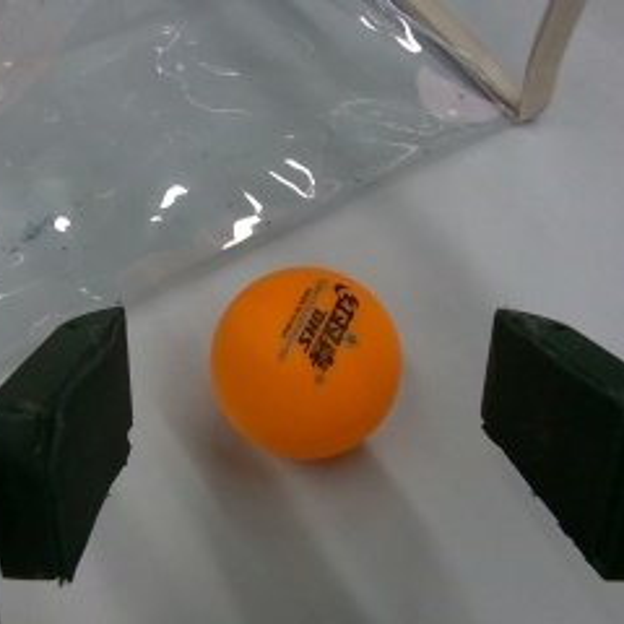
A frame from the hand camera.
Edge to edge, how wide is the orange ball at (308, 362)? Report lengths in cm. Just about 3.7 centimetres.
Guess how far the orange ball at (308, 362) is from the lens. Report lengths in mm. 101 millimetres or so.
